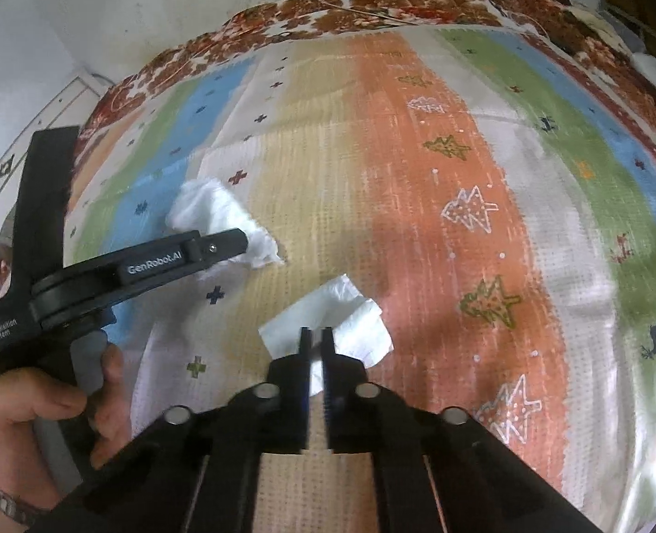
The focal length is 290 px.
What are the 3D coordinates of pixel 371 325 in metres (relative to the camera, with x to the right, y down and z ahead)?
(0.020, 0.027, 0.128)

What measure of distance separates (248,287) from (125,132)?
630mm

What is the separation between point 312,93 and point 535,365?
360mm

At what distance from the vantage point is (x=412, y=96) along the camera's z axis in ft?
0.864

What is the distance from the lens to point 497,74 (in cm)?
28.0

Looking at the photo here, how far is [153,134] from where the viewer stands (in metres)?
0.408

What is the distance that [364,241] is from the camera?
187 mm

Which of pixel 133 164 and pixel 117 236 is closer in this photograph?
pixel 117 236

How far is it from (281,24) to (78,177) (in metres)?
0.701

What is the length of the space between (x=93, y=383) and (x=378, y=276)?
0.174 metres

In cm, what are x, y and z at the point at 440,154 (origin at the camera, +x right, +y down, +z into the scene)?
(9.4, -9.3, 21.1)

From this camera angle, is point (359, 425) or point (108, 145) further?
point (108, 145)

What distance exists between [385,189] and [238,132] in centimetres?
20.8

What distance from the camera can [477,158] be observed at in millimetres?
202

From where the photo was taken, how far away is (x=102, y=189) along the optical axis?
1.198ft

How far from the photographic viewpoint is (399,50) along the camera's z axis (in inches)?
14.28

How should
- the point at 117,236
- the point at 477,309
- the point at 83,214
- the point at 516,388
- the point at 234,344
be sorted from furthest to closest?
the point at 83,214 > the point at 117,236 > the point at 234,344 > the point at 477,309 > the point at 516,388

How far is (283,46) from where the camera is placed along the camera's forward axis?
48.8 cm

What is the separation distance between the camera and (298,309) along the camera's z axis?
6.47 inches

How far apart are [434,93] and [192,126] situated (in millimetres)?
348

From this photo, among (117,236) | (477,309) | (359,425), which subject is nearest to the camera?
(359,425)

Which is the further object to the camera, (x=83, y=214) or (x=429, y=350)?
(x=83, y=214)

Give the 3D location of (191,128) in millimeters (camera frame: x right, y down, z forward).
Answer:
(-207, -213, 363)
